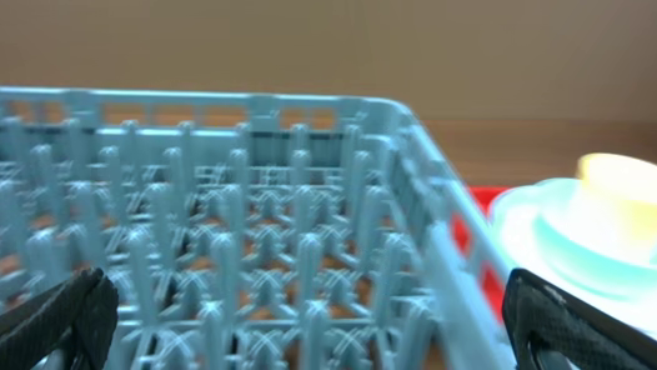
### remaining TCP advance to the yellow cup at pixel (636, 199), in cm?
18.3

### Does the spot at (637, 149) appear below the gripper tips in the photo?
no

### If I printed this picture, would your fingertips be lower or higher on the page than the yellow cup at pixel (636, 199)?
lower

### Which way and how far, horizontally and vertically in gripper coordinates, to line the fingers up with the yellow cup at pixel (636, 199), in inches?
9.7 to the right, 3.8 down

